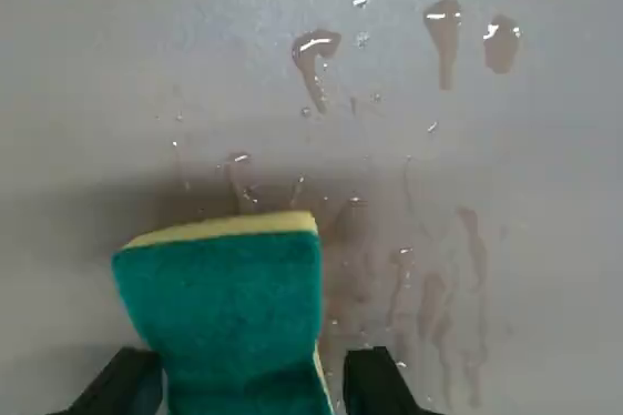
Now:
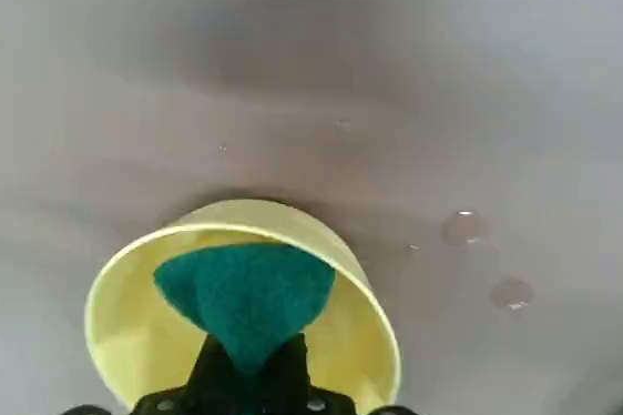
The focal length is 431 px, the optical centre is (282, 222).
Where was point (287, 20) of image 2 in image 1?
out of view
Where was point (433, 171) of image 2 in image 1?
out of view
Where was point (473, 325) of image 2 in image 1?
out of view
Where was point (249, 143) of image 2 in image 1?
out of view
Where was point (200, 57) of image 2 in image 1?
out of view
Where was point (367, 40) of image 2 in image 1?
out of view
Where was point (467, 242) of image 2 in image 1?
out of view
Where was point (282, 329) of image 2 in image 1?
moved
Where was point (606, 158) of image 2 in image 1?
out of view
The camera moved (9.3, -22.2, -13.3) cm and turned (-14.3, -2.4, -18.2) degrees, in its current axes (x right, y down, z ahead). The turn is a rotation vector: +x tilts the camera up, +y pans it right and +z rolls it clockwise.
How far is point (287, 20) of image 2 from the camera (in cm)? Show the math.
Match in image 1: out of view, so can't triangulate
Depth by eye ≈ 14.8 cm
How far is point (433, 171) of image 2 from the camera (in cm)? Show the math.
Match in image 1: out of view, so can't triangulate
Depth by eye ≈ 16.5 cm
